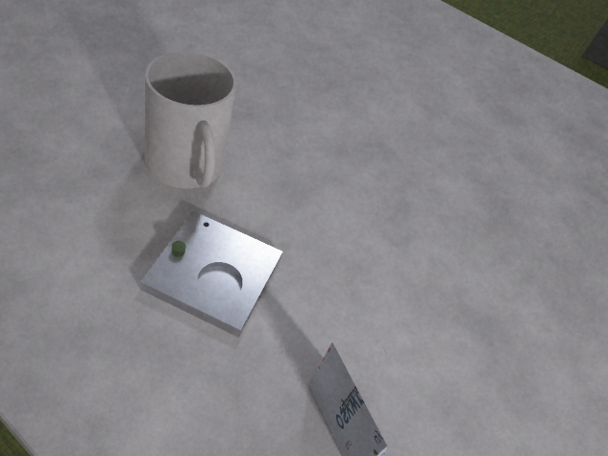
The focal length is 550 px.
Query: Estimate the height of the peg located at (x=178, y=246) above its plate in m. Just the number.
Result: 0.008
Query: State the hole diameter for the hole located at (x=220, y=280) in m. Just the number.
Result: 0.042
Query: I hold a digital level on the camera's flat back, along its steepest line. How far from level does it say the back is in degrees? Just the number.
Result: 41
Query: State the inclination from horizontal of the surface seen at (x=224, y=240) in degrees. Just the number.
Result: 0
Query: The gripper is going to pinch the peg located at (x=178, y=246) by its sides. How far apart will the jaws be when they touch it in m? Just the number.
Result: 0.013
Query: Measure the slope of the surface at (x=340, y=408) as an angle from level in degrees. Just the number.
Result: 90
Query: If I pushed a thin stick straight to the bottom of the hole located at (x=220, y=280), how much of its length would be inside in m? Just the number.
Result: 0.007
